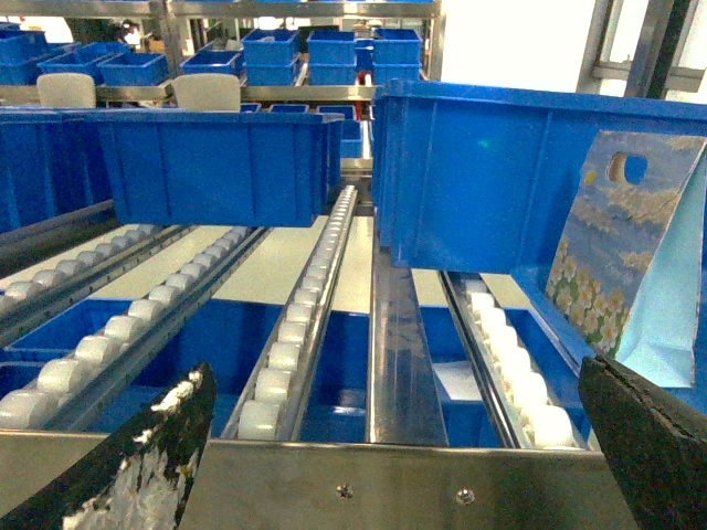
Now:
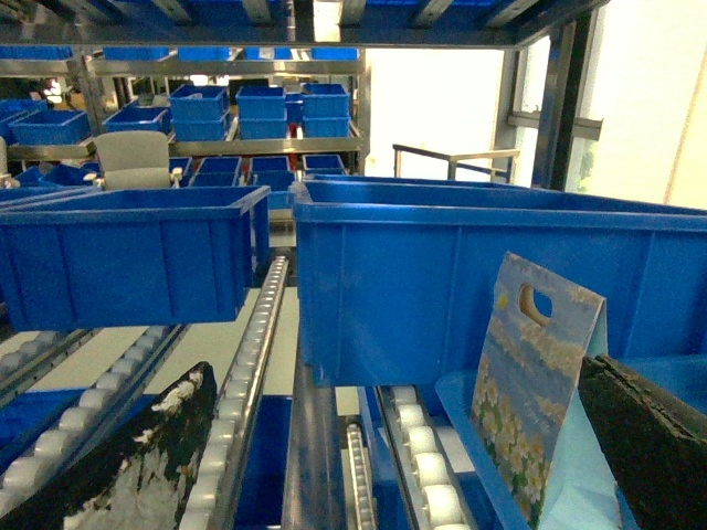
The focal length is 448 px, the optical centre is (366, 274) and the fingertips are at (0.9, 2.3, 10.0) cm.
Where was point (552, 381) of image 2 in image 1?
[640, 233]
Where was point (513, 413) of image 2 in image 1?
[592, 279]
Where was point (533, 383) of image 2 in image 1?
[617, 243]
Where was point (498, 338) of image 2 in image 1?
[582, 215]
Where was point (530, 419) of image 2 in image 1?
[612, 276]
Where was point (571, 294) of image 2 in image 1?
[671, 144]
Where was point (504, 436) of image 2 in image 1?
[579, 304]
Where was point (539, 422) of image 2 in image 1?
[622, 275]
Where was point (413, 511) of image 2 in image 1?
[487, 370]
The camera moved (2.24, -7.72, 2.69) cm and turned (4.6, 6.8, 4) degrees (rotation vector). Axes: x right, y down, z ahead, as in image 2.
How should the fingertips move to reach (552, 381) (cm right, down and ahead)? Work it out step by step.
Same point in image 1: (640, 233)
Lens distortion: small
With the camera's turn undone = (640, 233) rotated by (-4.6, -6.8, -4) degrees = (568, 255)
Disparity in y = 255 - 381 = -126 px
Pixels from centre = 255 - 274 = -19 px
Depth = (focal length · move down - pixels from centre · move ahead) / disparity = (448 · (-7.72) - (-19) · 2.69) / (-126) = (-3458.56 - (-51.11)) / (-126) = -3407.45 / (-126) = 27.0 cm
Right of the camera ≈ 11.4 cm
Down from the camera ≈ 6.6 cm
Offset = (right, down, depth) - fingertips = (11.4, 6.6, 27.0) - (0.9, 2.3, 10.0) = (10.5, 4.3, 17.0) cm
Between the fingers? no
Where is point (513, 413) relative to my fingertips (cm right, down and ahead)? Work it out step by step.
Same point in image 1: (592, 279)
Lens distortion: small
With the camera's turn undone = (592, 279) rotated by (-4.6, -6.8, -4) degrees = (530, 301)
Disparity in y = 301 - 413 = -112 px
Pixels from centre = 301 - 274 = 27 px
Depth = (focal length · move down - pixels from centre · move ahead) / disparity = (448 · (-7.72) - 27 · 2.69) / (-112) = (-3458.56 - 72.63) / (-112) = -3531.19 / (-112) = 31.5 cm
Right of the camera = (x - centre x) · depth / focal length = (513 - 366) · 31.5 / 448 = 10.3 cm
Down from the camera = (y - centre y) · depth / focal length = (413 - 274) · 31.5 / 448 = 9.8 cm
Offset = (right, down, depth) - fingertips = (10.3, 9.8, 31.5) - (0.9, 2.3, 10.0) = (9.4, 7.5, 21.5) cm
Between the fingers? no
